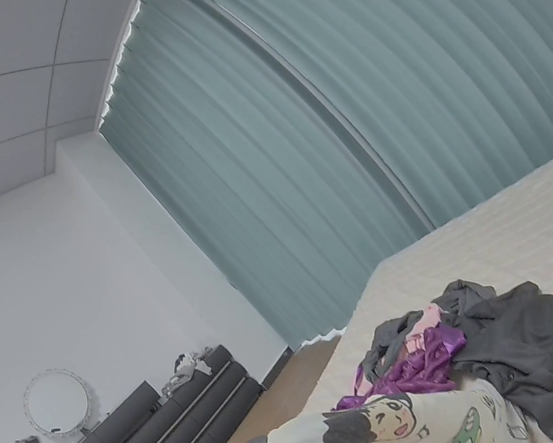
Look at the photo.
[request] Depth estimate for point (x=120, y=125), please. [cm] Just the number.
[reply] 242
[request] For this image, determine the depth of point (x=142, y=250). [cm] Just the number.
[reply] 215
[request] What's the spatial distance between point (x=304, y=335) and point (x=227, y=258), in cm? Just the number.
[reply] 93
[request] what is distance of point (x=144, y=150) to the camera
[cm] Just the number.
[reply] 238
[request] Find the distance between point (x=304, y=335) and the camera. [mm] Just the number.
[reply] 2251
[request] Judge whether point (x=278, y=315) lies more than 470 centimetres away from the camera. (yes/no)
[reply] no
